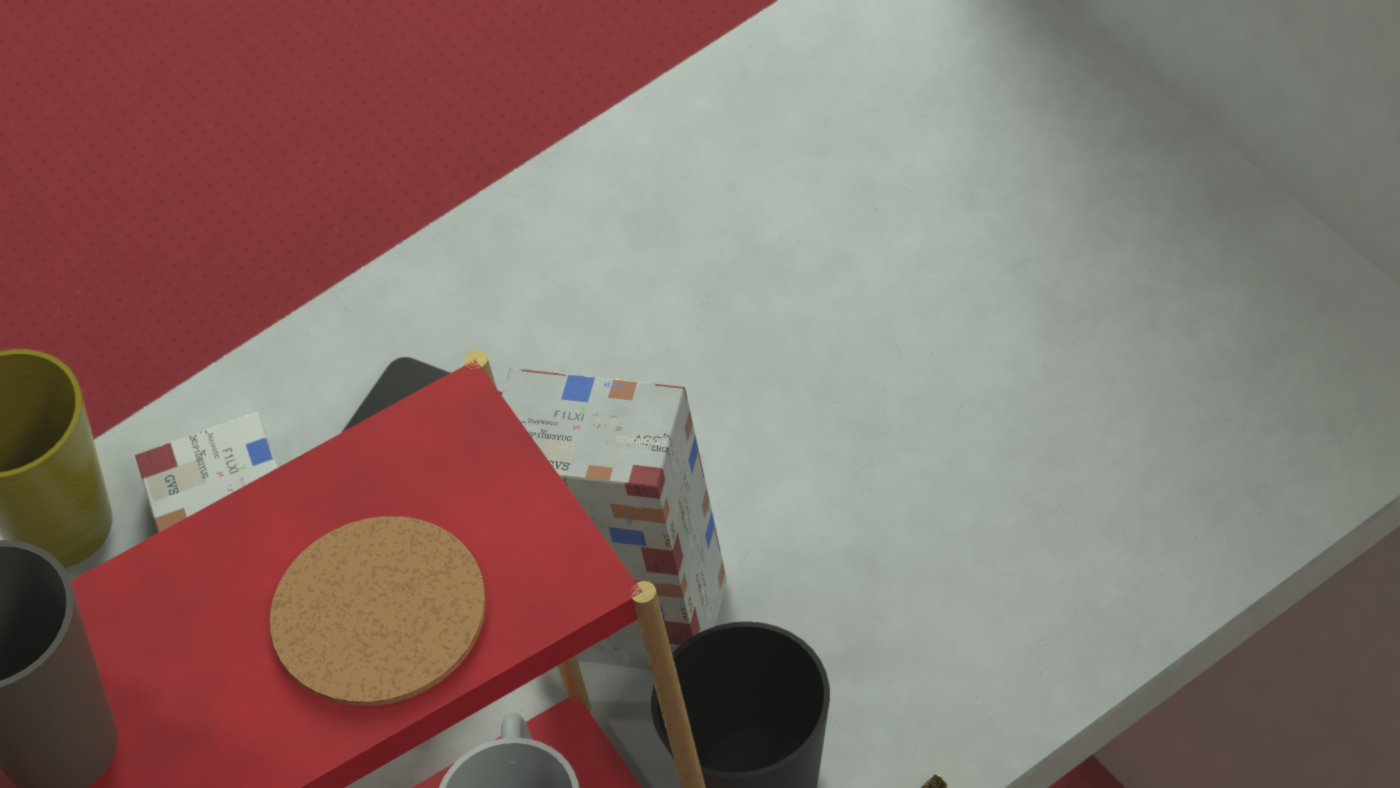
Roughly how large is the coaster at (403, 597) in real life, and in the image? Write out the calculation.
True size ~ 9.5 cm
Edge pixels: (280, 660), (475, 562)
Apparent size = sqrt((475 - 280)**2 + (660 - 562)**2) = 218 px
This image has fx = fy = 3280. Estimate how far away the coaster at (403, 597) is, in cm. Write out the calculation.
Depth = focal length * true size / apparent size = 3280 * 9.5 / 218 = 142.9 cm
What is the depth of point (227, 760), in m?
1.398
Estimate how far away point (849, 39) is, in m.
2.022
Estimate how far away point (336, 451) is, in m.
1.487
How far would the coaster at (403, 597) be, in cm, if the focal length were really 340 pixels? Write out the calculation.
Depth = focal length * true size / apparent size = 340 * 9.5 / 218 = 14.8 cm
